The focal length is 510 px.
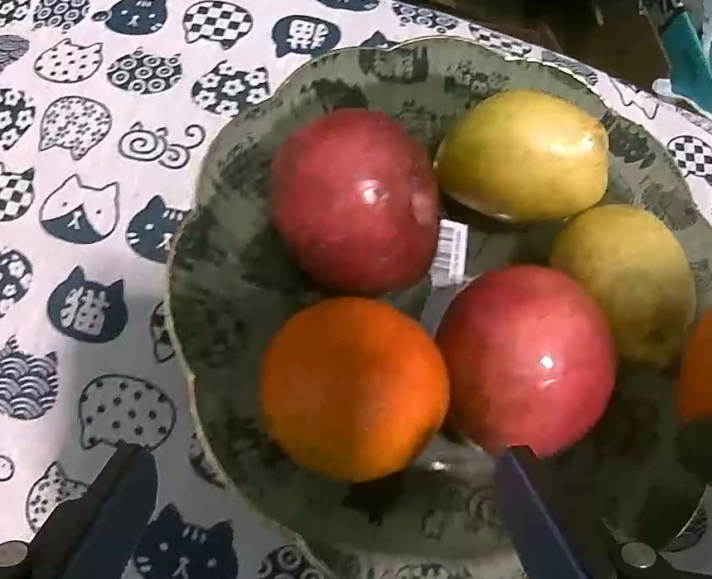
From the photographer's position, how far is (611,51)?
0.530 meters

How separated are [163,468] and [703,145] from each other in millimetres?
363

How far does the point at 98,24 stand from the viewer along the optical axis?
24.9 centimetres

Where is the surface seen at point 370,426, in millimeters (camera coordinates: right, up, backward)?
(5, -42, -152)

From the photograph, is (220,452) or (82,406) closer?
(220,452)

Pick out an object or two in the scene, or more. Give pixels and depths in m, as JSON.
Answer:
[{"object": "grey-green plate", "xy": [227, 284], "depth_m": 0.207}, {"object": "orange", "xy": [356, 388], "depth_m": 0.154}]

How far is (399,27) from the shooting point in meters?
0.269

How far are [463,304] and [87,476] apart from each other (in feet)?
0.524

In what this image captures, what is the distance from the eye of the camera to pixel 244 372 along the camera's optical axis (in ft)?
0.606

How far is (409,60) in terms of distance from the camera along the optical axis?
259 mm

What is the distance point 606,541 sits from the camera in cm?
7.6

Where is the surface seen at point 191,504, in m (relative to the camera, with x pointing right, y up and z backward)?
(-0.063, -0.084, -0.179)

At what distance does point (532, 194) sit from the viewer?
7.85 inches

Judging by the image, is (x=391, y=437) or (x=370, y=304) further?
(x=370, y=304)

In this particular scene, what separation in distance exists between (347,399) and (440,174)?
0.398 feet

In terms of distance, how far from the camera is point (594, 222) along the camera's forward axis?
0.627 feet

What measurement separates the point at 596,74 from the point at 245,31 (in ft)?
0.723

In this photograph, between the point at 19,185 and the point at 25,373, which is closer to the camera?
the point at 25,373
